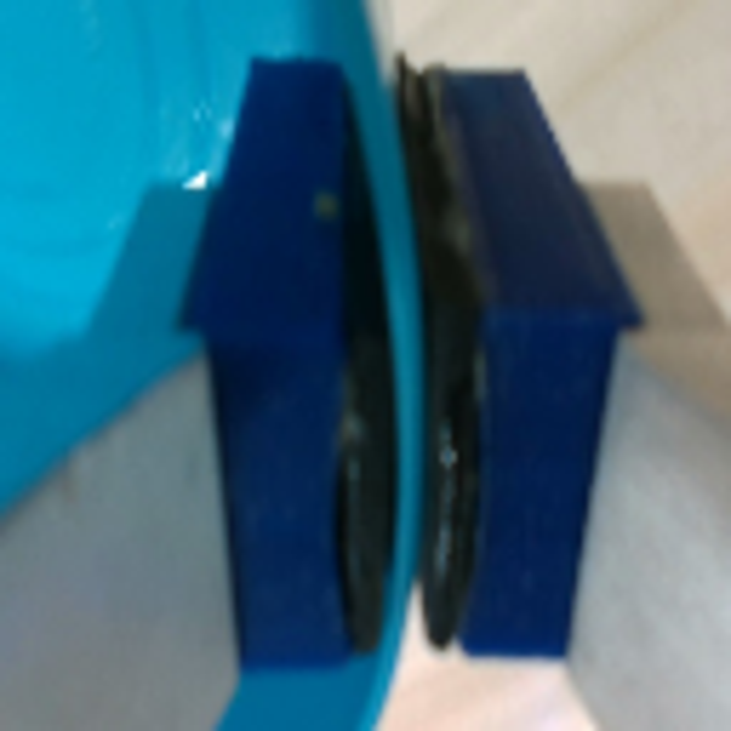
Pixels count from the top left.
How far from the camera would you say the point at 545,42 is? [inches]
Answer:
Estimated at 6.4 inches.
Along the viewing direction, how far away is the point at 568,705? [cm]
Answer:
I'd estimate 30.1 centimeters.
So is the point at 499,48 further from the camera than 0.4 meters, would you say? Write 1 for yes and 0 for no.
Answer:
0
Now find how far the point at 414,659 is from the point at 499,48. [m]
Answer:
Estimated: 0.179 meters.
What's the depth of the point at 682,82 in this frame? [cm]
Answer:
The depth is 17.1 centimeters.
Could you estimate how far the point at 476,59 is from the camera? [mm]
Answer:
163 millimeters, roughly.
